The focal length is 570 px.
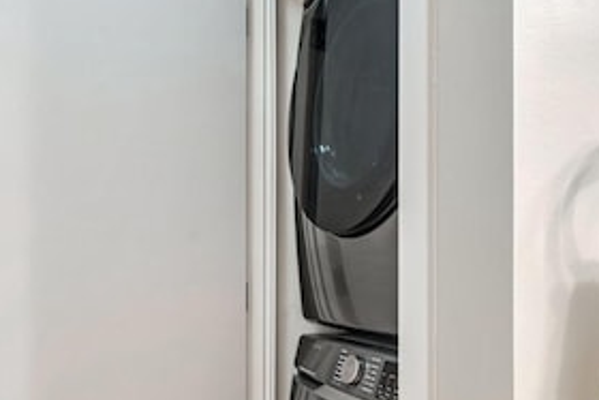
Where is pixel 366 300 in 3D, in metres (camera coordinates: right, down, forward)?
(0.13, 0.22, 1.20)

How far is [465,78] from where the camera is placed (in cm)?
75

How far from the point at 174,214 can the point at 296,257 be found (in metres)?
0.42

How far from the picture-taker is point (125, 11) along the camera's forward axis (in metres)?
1.30

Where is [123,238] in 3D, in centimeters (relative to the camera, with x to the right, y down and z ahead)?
(-40, 9, 122)

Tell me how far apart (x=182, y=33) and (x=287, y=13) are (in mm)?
419

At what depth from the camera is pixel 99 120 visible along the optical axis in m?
1.21

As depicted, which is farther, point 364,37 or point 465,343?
point 364,37

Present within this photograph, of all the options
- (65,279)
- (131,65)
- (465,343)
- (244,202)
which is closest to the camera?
(465,343)

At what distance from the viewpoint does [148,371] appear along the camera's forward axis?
3.99ft

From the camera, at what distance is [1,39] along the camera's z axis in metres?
1.06

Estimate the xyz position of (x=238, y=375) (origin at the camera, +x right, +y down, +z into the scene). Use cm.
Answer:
(-16, 46, 143)

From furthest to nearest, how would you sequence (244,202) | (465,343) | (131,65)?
(244,202) > (131,65) > (465,343)

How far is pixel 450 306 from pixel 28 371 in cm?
79

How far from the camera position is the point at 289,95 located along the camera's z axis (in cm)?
169

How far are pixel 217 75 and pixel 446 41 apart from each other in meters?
0.83

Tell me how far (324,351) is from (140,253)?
19.7 inches

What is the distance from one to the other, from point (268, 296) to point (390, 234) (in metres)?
0.53

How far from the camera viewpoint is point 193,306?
1339 millimetres

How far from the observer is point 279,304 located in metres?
1.61

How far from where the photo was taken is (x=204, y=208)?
55.5 inches

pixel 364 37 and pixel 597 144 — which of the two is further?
pixel 364 37
